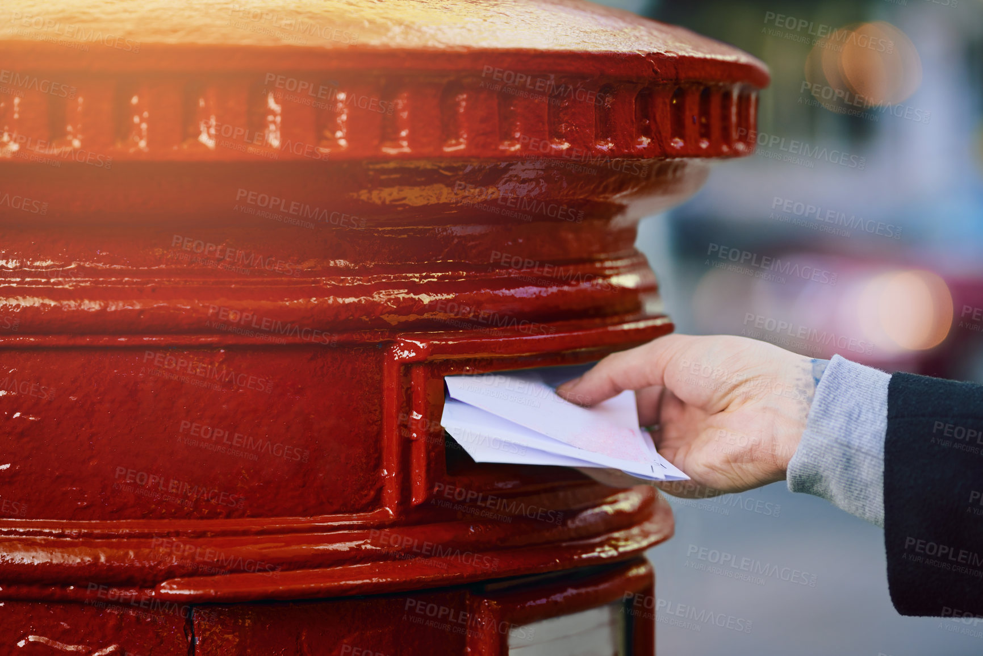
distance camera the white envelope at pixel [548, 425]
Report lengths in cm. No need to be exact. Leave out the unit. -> 80
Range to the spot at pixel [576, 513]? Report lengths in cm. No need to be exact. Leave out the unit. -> 82
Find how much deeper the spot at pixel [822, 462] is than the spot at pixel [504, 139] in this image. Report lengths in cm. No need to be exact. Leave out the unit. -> 11
